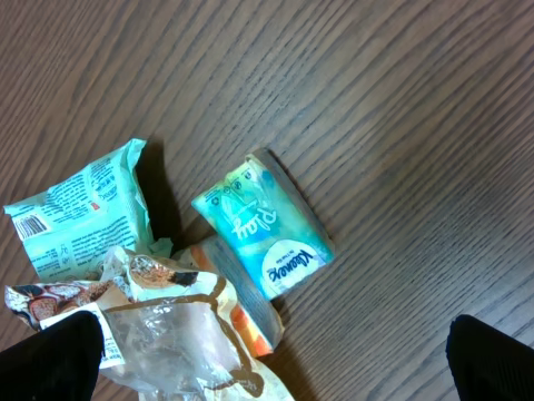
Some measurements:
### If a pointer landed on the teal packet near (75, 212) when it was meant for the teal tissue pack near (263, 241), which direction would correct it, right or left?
Right

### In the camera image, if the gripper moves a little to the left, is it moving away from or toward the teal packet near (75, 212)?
Toward

